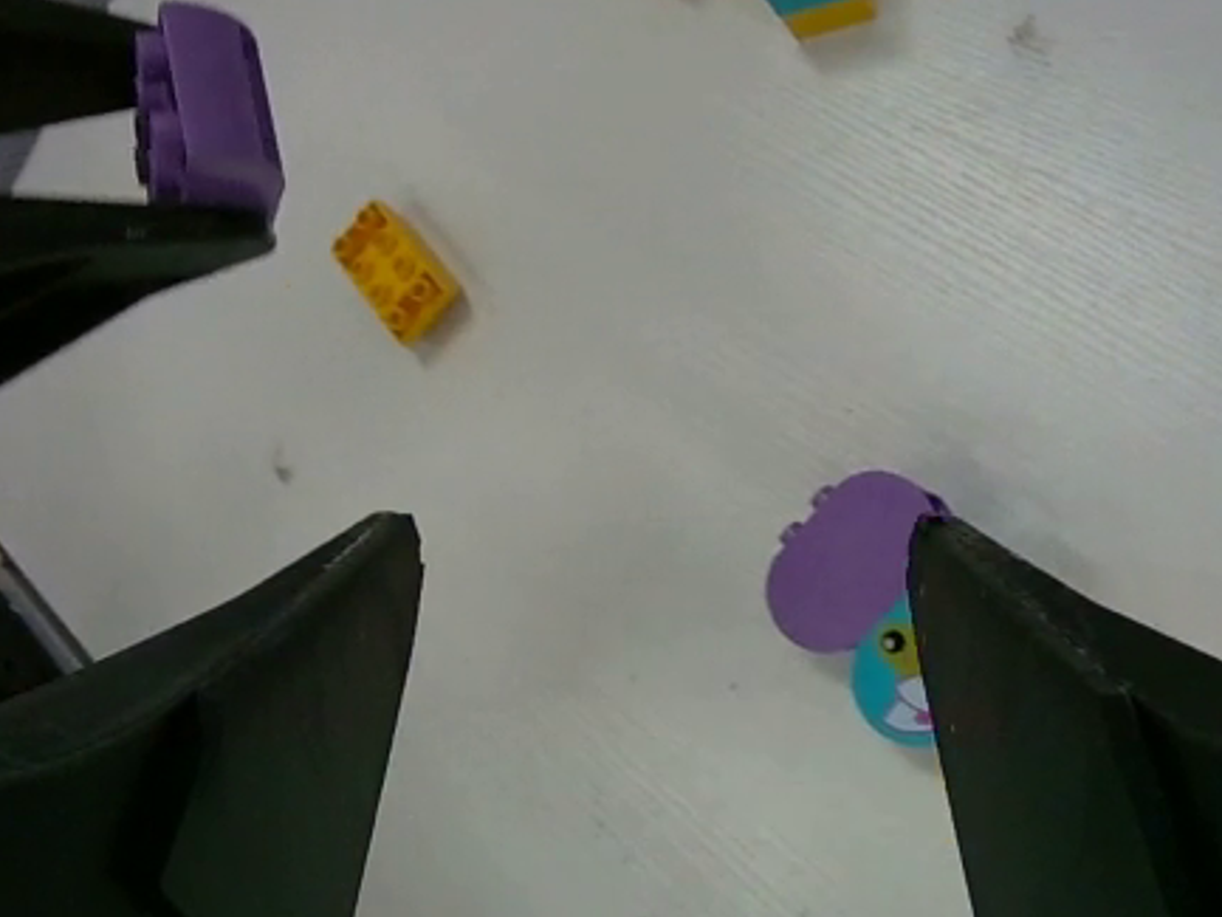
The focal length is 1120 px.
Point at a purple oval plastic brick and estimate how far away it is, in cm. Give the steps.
Pixel: (842, 562)
Endpoints: (802, 647), (888, 475)
Size in pixels = √((888 - 802)² + (647 - 475)²) = 192 px
Actual size ≈ 6.0 cm
Depth = focal length × actual size / size in pixels = 1120 × 6.0 / 192 = 35.0 cm
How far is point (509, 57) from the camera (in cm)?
48.3
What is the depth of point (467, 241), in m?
0.475
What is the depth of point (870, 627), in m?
0.339
